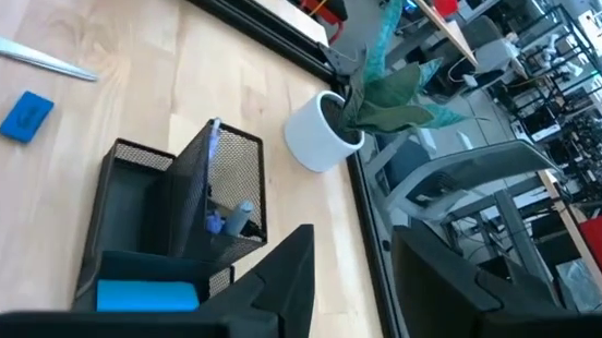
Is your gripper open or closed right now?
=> It is open.
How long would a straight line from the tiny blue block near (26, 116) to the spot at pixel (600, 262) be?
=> 252.0 cm.
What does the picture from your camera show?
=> A light wooden table holds a black mesh desk organizer, a small blue block, part of a metal utensil and a potted plant, with a cluttered workspace with chairs and equipment beyond it.
